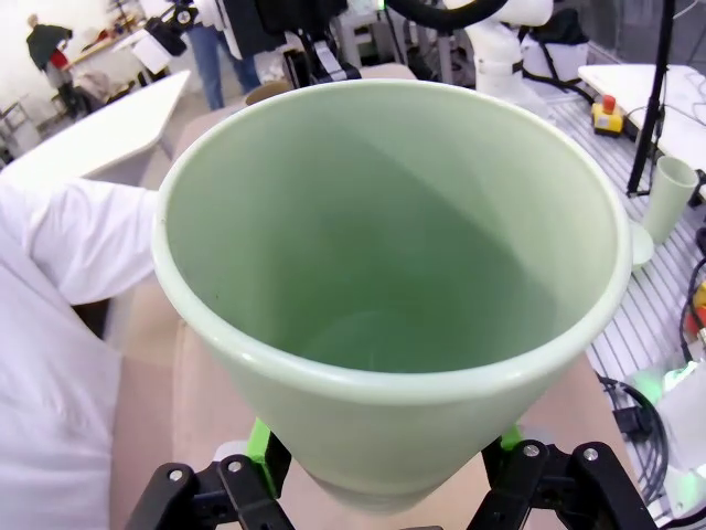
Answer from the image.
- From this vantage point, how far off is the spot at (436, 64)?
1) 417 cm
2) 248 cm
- 2
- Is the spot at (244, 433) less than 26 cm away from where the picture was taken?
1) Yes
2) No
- 2
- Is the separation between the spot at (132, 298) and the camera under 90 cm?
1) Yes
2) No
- 1
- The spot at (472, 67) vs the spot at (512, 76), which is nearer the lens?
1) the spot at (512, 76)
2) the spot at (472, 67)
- 1
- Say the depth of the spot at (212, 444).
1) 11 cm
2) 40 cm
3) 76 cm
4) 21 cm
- 2
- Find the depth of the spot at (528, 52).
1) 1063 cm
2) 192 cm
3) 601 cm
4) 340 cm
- 2
